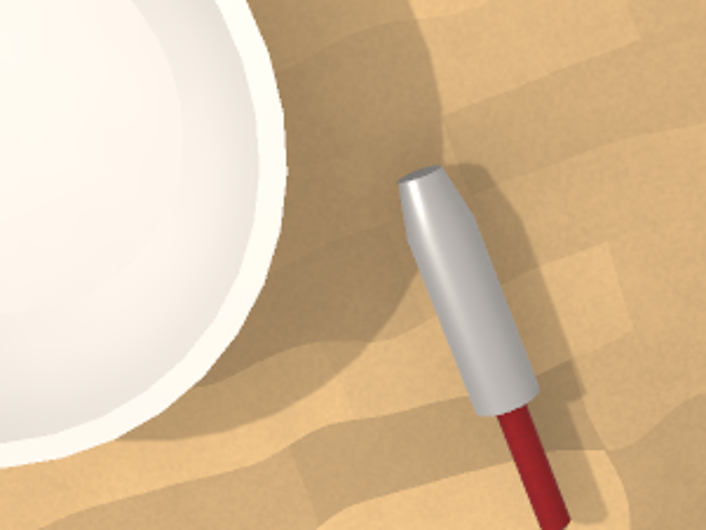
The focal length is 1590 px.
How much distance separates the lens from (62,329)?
0.647ft

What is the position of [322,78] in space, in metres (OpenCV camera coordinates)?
(-0.003, -0.022, 0.190)

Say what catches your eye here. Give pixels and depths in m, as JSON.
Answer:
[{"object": "plug", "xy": [479, 329], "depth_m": 0.187}]

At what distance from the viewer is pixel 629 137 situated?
186mm

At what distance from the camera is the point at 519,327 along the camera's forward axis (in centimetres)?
19.4

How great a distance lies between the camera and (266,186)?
0.18 metres

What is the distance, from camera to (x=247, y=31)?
17.2 cm

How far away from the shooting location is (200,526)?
0.685 ft

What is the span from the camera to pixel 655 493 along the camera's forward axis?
7.79 inches

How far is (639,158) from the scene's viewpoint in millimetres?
186
